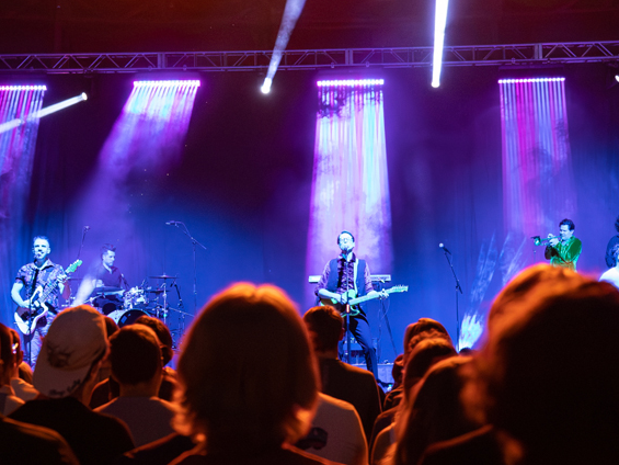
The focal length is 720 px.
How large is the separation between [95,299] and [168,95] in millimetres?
3550

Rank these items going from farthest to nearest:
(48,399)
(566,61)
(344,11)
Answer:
(344,11) > (566,61) > (48,399)

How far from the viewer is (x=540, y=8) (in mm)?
12103

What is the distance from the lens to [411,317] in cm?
1112

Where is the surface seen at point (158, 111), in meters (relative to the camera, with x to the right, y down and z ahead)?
(-2.34, -1.88, 11.51)

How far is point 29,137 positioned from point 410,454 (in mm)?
10665

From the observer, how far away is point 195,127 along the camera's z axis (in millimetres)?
11543

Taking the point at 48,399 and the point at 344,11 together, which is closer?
the point at 48,399

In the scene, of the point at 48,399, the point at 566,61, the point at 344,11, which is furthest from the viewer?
the point at 344,11

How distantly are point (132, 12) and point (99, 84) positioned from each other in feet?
5.54

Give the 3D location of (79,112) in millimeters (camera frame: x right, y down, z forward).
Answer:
(-3567, -1862, 11597)

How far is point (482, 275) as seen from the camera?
11.0m

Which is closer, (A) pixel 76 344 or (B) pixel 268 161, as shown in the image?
(A) pixel 76 344

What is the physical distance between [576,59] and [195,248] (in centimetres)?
632

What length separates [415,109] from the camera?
11300 millimetres

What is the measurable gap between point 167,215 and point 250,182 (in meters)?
1.40

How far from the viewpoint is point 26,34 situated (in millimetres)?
12768

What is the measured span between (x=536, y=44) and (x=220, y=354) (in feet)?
32.0

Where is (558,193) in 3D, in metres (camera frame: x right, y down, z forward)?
(3.79, -0.59, 10.85)

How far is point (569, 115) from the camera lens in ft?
36.1

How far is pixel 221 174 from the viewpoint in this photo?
11.6 metres

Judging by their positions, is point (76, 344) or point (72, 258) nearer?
point (76, 344)

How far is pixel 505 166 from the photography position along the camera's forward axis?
11.1 metres
